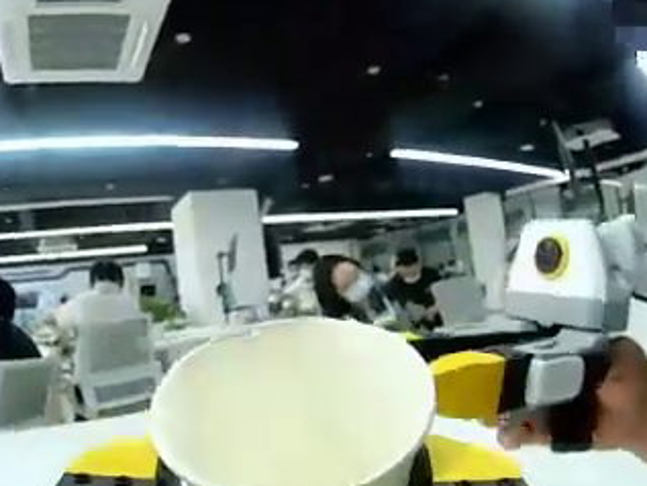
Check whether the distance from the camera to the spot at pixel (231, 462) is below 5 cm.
no

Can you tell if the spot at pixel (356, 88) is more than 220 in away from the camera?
no

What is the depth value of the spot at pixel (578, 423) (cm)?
It's about 23.2 cm away.

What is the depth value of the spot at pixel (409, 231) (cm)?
Approximately 577.4 cm.

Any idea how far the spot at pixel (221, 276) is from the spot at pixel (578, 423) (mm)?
My estimate is 4613 mm.

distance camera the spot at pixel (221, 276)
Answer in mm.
Roughly 4653 mm.

